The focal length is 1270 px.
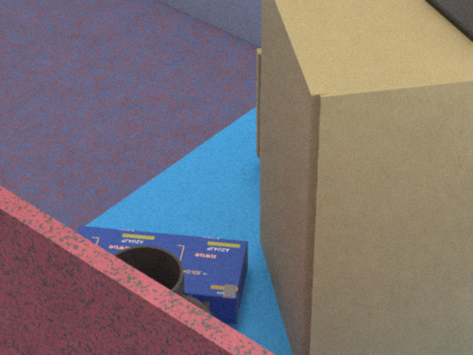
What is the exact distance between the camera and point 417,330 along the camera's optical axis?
4.014ft

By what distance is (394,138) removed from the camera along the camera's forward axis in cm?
106.9

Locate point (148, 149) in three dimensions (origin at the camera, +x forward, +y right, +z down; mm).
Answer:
(2552, -176, -57)

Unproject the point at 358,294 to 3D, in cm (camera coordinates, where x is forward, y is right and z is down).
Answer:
(117.9, 11.3, 10.9)

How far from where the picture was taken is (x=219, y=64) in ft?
9.14

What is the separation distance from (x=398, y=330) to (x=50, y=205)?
1.31 metres

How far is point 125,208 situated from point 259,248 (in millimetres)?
167

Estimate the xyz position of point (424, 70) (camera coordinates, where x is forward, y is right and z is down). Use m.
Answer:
(1.057, 0.157, -0.089)

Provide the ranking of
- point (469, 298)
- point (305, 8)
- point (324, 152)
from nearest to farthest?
point (324, 152)
point (305, 8)
point (469, 298)

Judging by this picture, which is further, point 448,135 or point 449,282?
point 449,282

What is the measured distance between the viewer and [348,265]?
1.15 m

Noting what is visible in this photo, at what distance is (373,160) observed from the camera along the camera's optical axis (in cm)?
107.9

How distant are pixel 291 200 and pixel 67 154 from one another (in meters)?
1.42

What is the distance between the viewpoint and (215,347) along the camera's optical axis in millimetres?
939

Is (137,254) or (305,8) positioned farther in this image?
(137,254)

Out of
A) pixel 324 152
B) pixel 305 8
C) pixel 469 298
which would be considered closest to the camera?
pixel 324 152

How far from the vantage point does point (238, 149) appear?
1538 mm

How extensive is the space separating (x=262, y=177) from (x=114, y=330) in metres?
0.35

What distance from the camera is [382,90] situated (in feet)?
3.40

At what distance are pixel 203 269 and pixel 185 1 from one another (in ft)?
5.54

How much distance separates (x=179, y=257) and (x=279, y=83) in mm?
256

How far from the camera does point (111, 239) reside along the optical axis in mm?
1354
